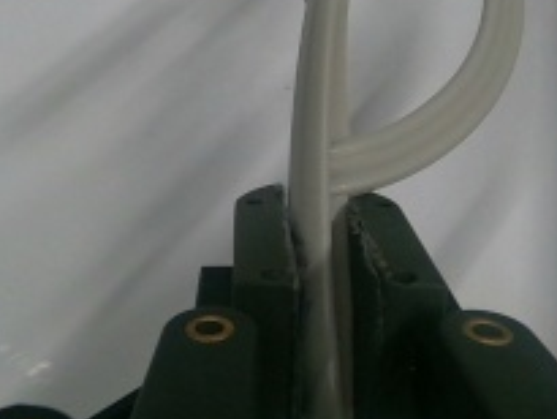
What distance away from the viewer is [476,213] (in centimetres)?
16.7

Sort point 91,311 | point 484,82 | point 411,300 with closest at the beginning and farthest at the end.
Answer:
point 411,300 < point 484,82 < point 91,311

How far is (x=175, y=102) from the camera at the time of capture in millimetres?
176

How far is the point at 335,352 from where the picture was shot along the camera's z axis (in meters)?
0.085

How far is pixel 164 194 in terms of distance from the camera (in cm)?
16.3

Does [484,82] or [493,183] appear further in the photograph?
[493,183]

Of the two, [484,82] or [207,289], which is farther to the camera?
[484,82]

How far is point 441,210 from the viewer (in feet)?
0.546

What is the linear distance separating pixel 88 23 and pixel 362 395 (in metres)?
0.155

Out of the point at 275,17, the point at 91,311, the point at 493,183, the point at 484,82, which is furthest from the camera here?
the point at 275,17

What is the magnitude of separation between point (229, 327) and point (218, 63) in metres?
0.128

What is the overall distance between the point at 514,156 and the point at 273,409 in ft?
0.419

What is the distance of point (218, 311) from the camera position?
0.241ft

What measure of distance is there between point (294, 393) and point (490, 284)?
9.4 cm

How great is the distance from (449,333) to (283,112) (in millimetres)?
117

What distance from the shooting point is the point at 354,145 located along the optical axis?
0.099 m

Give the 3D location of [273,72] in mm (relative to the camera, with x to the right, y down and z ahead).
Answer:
(-2, -43, 183)

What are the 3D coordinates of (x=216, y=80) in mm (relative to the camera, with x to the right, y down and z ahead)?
(-19, -40, 180)

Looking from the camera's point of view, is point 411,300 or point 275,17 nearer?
point 411,300

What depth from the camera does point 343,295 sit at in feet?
0.293

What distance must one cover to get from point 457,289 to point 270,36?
9.7cm

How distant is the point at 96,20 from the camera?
18.8 cm

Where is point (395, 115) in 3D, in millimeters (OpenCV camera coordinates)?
(35, -28, 179)
